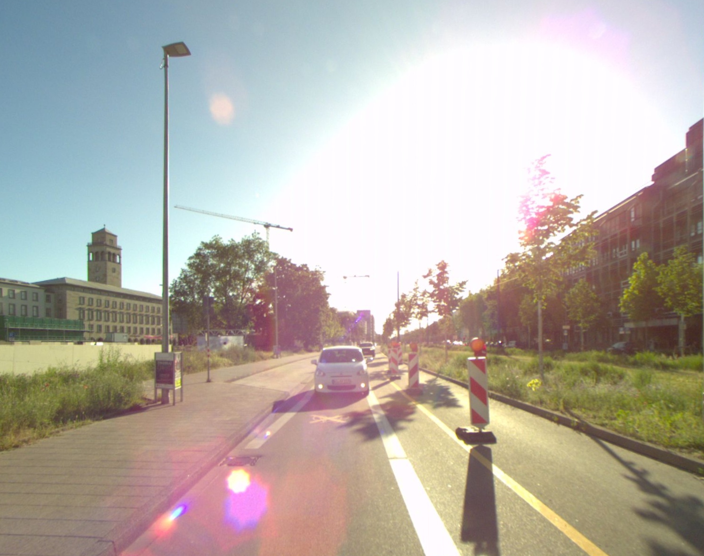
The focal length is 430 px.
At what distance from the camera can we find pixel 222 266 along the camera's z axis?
75.1 metres

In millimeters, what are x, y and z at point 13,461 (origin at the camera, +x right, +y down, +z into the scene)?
(-4692, 2509, 5429)

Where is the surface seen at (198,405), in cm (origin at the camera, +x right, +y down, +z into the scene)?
(-395, 325, 1044)

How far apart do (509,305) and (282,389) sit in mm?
67256

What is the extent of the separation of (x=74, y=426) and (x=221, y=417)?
278 cm

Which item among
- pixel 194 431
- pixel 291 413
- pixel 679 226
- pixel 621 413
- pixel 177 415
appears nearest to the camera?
pixel 194 431

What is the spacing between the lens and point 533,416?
8.53 m

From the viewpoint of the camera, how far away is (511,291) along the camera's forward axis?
76057 mm

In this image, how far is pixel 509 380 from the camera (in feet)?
36.8

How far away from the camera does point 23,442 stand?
6.07m

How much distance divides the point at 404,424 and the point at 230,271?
7204 cm

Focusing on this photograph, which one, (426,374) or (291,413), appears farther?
(426,374)

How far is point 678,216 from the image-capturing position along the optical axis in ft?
177

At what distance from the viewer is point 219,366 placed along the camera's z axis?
23.2 m

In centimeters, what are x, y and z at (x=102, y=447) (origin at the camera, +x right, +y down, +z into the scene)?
(-396, 266, 630)

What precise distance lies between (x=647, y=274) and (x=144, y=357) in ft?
149

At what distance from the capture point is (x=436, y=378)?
1747 cm

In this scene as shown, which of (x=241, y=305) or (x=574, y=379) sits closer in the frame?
(x=574, y=379)

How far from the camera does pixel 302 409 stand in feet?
35.0

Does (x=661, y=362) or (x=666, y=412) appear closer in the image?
(x=666, y=412)

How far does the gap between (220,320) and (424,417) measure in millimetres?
73379

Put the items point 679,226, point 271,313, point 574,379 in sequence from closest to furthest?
point 574,379, point 679,226, point 271,313

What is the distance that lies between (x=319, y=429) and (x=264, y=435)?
1.07 metres
